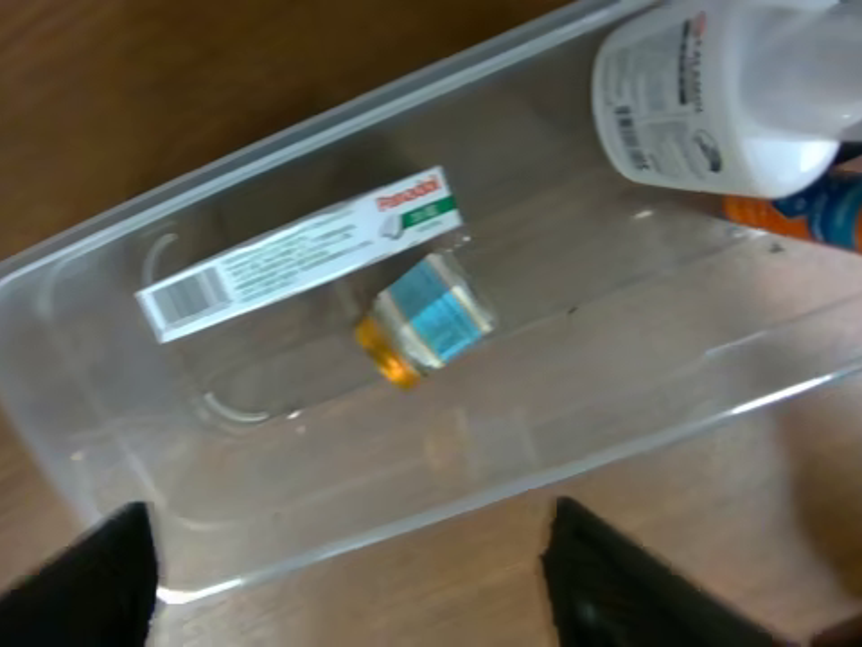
Operator: What does the white box measure across? Round it.
Robot: 1 inch
Operator: Which lies at a shorter distance from the camera: the white bottle near (715, 90) or the small blue packet?
A) the small blue packet
B) the white bottle
Robot: B
Operator: Could you work out the distance between the orange bottle near (859, 214) and the white bottle near (715, 90)?
A) 3 inches
B) 6 inches
C) 2 inches
Robot: A
Operator: What is the distance between the camera and the orange bottle near (859, 214)?
A) 16 inches
B) 7 inches
Robot: B
Operator: Tell me the distance from the viewpoint to the white box.
A) 5 inches
B) 8 inches
Robot: B
Operator: Next, the distance between the small blue packet near (430, 322) and the white box near (302, 252). Round it.
Robot: 2 inches
